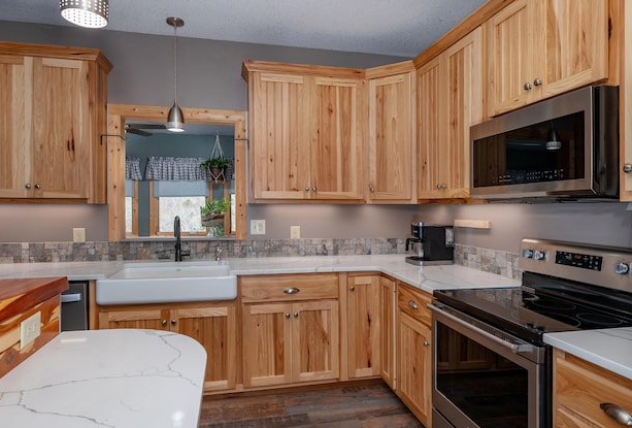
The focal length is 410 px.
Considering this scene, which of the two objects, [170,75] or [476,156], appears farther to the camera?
[170,75]

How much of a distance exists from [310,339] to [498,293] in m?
1.26

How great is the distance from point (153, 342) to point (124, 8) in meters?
2.37

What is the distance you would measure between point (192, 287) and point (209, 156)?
9.66ft

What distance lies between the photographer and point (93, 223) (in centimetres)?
295

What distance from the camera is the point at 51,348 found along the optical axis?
112cm

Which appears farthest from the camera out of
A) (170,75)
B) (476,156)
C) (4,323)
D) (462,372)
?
(170,75)

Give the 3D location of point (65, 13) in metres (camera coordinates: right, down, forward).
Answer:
(-0.88, -0.70, 1.44)

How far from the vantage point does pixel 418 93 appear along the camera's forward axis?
287 cm

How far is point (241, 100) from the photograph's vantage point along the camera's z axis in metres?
3.15

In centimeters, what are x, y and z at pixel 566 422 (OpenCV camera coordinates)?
(76, 63, 125)

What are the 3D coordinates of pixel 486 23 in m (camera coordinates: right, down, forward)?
(0.88, -0.98, 2.11)

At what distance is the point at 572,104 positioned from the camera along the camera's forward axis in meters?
1.53

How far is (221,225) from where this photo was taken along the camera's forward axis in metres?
3.88

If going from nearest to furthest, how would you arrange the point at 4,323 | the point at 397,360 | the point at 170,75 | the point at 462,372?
1. the point at 4,323
2. the point at 462,372
3. the point at 397,360
4. the point at 170,75

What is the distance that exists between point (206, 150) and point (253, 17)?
8.54ft

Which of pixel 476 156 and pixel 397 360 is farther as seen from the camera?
pixel 397 360

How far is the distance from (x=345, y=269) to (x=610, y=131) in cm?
167

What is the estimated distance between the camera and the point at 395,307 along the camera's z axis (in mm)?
2568

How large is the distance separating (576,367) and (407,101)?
2118 millimetres

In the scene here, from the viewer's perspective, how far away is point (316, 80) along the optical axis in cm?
296

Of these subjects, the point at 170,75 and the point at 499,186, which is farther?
the point at 170,75

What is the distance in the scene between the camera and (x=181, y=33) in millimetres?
3004
